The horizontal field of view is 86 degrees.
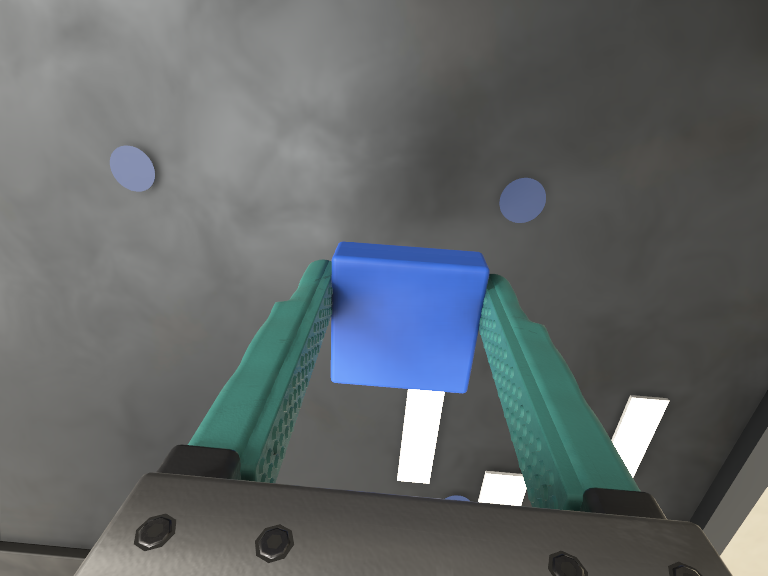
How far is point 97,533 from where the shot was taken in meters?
0.456

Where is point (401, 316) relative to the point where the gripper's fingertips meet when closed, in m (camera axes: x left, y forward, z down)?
(0.003, -0.014, 0.011)

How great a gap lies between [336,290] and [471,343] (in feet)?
0.179

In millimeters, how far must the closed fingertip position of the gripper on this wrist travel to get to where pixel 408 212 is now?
126

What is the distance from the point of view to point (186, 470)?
7.0cm

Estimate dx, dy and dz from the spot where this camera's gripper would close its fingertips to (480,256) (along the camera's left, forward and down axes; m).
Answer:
(-0.027, -0.014, -0.011)

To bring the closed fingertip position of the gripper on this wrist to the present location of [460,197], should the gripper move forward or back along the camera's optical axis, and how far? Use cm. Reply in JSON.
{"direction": "forward", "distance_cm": 10.9}

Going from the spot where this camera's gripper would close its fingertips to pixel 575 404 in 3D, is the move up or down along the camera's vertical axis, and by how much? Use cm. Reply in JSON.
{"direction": "down", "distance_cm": 2.8}

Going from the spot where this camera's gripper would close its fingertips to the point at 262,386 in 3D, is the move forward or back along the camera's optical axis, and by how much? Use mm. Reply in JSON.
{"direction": "back", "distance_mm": 75}

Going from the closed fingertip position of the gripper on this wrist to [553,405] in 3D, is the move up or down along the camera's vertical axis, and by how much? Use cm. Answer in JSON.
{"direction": "down", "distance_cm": 2.8}

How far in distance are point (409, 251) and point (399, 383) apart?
5.4 centimetres

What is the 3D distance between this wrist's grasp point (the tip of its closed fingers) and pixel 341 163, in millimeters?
136

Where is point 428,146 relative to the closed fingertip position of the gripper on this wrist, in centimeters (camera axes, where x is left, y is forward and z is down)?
(-1.9, 9.6, -8.9)

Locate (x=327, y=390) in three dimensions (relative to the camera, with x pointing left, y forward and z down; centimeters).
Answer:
(4.8, 35.4, 8.7)

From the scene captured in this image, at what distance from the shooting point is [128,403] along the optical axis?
371mm

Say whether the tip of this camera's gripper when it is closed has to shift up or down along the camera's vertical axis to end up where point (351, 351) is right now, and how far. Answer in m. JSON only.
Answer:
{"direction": "down", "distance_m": 0.026}

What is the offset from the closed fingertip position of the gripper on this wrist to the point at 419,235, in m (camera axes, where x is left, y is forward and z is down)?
(-0.016, 0.122, -0.036)

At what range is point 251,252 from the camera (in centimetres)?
30.2

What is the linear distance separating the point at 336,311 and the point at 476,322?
0.052 meters

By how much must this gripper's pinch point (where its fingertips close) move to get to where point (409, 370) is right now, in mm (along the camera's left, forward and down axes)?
(-1, -4, 33)
